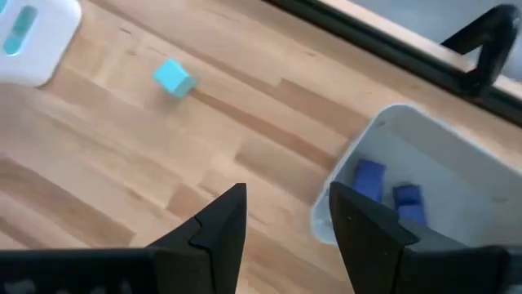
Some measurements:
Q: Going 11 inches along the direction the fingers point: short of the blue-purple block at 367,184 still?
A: no
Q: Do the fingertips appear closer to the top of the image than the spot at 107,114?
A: no
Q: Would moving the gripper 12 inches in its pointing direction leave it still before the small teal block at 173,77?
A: no
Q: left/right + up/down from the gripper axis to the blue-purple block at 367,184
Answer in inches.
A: 4 inches right, 3 inches down
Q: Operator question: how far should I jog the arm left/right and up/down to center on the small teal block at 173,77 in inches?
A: 5 inches left and 1 inch up
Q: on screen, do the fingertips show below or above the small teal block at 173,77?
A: below
